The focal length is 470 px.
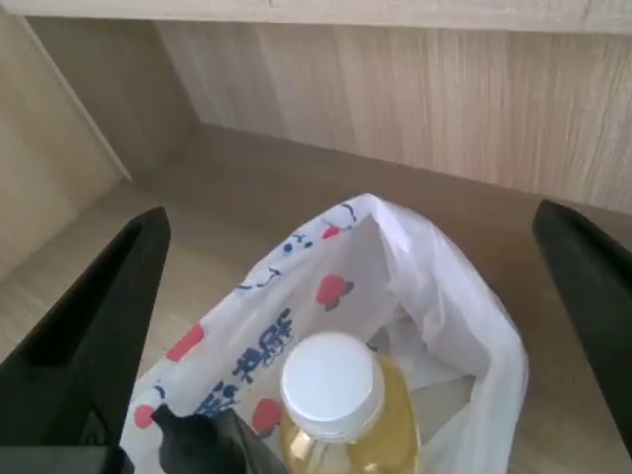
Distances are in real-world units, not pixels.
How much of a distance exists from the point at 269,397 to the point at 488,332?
163 millimetres

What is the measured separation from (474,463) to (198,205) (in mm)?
457

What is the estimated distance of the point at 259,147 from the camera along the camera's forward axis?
0.672 meters

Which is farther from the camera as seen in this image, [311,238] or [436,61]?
[436,61]

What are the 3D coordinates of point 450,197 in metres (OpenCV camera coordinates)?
(0.149, -0.045, 0.517)

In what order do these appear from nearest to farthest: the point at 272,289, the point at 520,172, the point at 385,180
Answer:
the point at 272,289, the point at 520,172, the point at 385,180

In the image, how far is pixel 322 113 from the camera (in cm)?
57.1

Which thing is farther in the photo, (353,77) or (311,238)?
(353,77)

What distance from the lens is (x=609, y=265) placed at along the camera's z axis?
92 mm

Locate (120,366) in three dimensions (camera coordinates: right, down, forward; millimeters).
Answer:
(-38, 25, 89)

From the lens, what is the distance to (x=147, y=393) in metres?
0.244

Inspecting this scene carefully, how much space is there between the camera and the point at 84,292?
8.8cm

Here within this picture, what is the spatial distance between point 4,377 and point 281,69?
54.0 cm

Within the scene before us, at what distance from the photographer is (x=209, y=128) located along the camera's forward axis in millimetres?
715

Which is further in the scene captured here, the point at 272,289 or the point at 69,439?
the point at 272,289

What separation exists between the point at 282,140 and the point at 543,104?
35.0 cm

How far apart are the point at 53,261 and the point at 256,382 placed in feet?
1.333

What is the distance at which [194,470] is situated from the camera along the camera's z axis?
23.1 centimetres

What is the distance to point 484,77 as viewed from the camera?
0.420 m

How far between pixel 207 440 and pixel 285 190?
0.403m

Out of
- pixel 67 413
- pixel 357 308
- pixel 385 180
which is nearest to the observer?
pixel 67 413

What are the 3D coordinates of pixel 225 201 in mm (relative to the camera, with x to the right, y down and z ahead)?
(-118, -47, 604)

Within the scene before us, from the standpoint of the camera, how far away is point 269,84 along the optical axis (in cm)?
59.0
